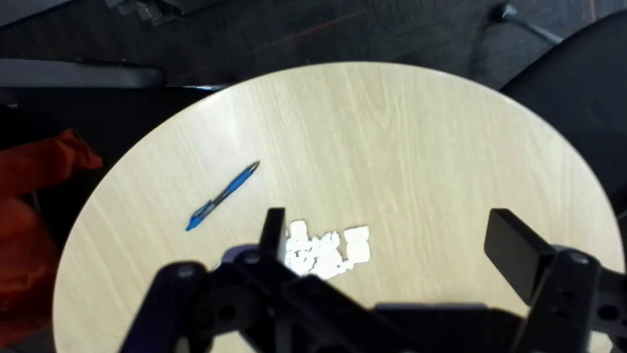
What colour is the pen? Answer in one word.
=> Blue
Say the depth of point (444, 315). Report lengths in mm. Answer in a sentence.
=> Point (444, 315) has a depth from the camera of 93 mm.
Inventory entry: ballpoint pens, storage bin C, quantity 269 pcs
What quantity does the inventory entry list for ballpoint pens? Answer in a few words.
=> 269 pcs
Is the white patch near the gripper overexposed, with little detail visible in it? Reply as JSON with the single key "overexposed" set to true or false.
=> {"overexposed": true}
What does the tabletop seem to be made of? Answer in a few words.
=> Wood or wood-effect laminate
